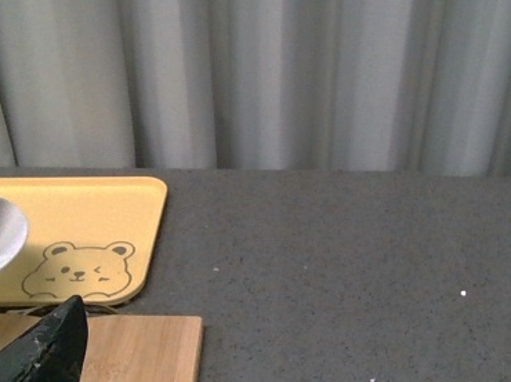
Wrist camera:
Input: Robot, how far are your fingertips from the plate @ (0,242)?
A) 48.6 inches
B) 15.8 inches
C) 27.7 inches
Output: B)
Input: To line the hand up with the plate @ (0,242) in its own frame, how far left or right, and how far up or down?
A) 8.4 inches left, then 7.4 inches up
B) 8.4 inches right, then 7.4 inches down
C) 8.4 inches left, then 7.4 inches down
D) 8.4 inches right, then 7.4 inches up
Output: C)
